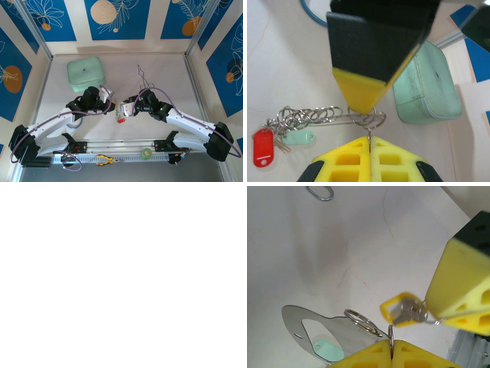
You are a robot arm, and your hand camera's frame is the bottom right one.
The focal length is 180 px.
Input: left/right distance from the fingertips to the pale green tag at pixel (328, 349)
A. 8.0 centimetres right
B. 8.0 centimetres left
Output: B. 8.0 centimetres left
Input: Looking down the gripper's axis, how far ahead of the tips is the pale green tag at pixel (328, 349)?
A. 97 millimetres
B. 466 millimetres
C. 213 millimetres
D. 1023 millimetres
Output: A. 97 millimetres
